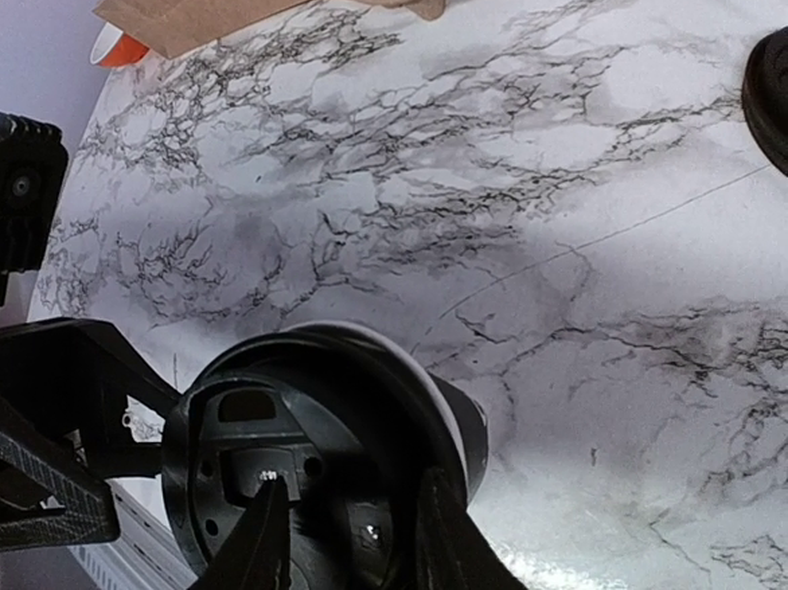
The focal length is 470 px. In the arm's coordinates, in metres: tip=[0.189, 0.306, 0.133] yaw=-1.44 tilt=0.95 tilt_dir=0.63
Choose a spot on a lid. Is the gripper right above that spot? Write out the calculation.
Lid: at (248, 464)
Spot straight below the gripper: (351, 498)
Error right in the picture ~ -0.030 m
Error up in the picture ~ 0.006 m
Picture right, in the arm's axes = (cos(yaw), sin(yaw)) = (cos(-1.44), sin(-1.44)) = (0.130, -0.991)
Picture up, in the arm's axes = (-sin(yaw), cos(yaw)) = (0.991, 0.130)
Move = error right * picture right + error up * picture up = -0.030 * (0.130, -0.991) + 0.006 * (0.991, 0.130) = (0.002, 0.031) m
Target = tip + move = (0.189, 0.306) + (0.002, 0.031) = (0.191, 0.337) m
Length of the move = sqrt(0.002**2 + 0.031**2) = 0.031 m
Lined up (within 0.02 m)? 0.031 >= 0.02, so no
